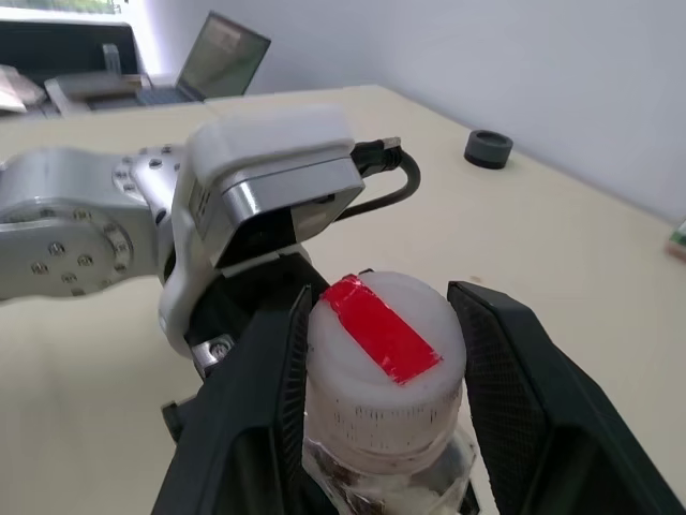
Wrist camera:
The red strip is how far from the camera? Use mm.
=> 92 millimeters
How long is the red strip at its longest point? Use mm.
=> 29 millimeters
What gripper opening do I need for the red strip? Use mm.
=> 11 millimeters
